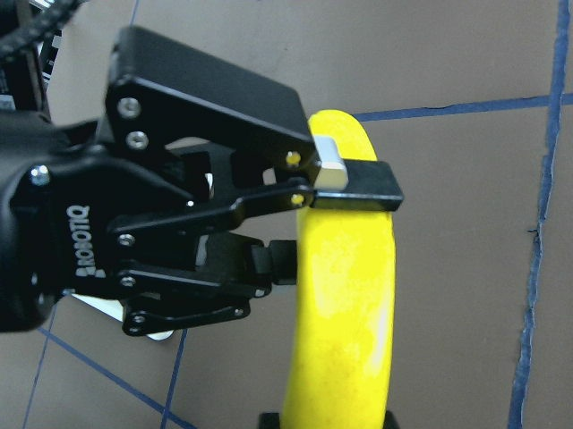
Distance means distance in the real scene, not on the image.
A straight line from the spot at (413, 310) to the spot at (256, 387) would be 205 mm long.
The estimated depth of the spot at (256, 387) from the camera is 467 mm.
Of the two, the spot at (413, 310) and the spot at (234, 322), the one nearest the camera is the spot at (413, 310).
Between the spot at (4, 75) and the spot at (442, 146), the object deeper in the scene is the spot at (442, 146).
The spot at (483, 236) and the spot at (442, 146) sit about 95 mm from each other.
The camera's distance to the spot at (487, 44) comes out to 389 mm.
Measured from the camera, the spot at (483, 236) is 354 mm away.
